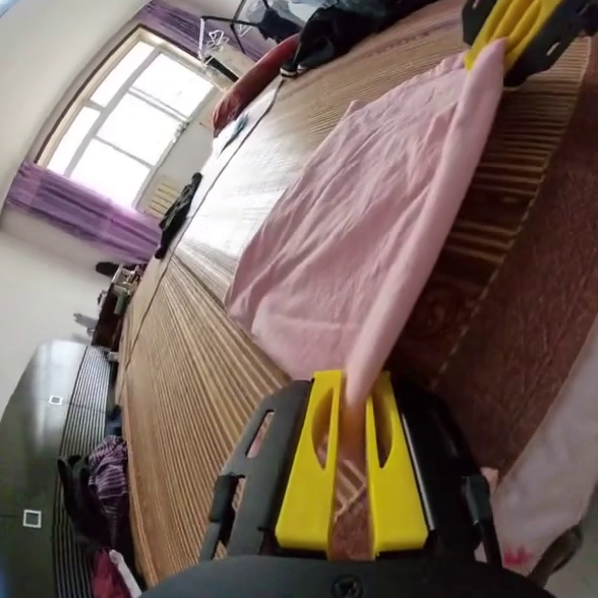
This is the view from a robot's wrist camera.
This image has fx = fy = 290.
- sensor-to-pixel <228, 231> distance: 78 centimetres
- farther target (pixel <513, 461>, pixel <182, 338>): pixel <182, 338>
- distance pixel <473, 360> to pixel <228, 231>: 71 centimetres
